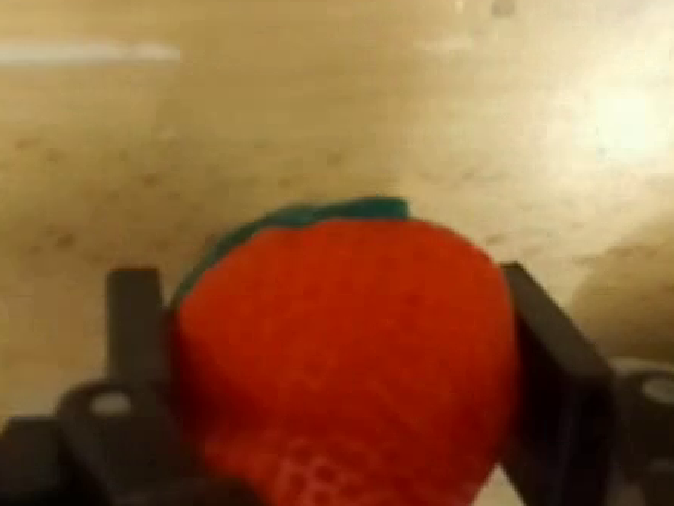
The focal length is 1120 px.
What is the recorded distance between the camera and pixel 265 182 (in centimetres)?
17.7

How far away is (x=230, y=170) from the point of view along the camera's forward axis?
0.174 metres

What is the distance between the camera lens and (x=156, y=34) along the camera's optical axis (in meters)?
0.162

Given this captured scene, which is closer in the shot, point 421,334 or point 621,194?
point 421,334

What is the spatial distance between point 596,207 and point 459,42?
38 mm

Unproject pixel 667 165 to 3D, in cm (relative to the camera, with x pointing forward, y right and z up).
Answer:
(18.9, 5.2, 1.4)

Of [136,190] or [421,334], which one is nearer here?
[421,334]

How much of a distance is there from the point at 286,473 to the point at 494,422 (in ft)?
0.098

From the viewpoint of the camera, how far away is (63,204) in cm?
17.1

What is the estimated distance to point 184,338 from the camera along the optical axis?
0.497 feet

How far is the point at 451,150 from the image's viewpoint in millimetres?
180

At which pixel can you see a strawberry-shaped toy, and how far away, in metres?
(355, 415), 0.144 metres

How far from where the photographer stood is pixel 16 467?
12.0cm

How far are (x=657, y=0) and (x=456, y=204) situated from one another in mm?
41

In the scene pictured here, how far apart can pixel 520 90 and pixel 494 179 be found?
15mm

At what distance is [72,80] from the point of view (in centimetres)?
16.3

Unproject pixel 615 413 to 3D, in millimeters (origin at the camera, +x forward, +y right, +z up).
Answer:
(133, 31, -18)

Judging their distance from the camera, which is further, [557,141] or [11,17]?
[557,141]
